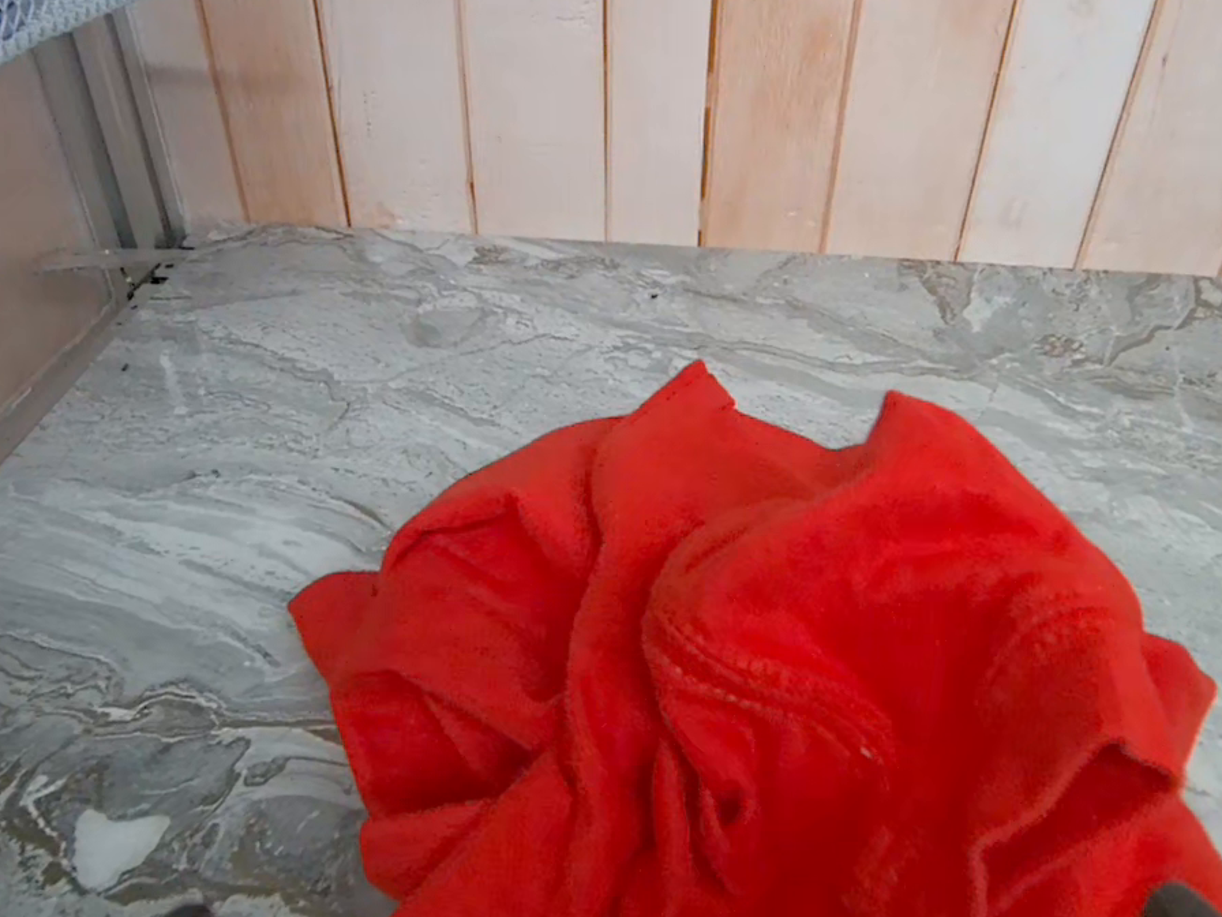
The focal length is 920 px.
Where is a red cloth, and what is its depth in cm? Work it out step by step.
Position in the image: (764, 710)
Endpoints: (365, 858), (1188, 751)
Size in the image = sqrt((1188 - 365)^2 + (858 - 751)^2) = 830 px
Physical size ≈ 14.1 cm
Distance from the camera = focal length * physical size / size in the image = 920 * 14.1 / 830 = 15.6 cm
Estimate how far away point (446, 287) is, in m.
0.41
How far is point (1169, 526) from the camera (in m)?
0.32
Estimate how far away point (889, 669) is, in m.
0.16
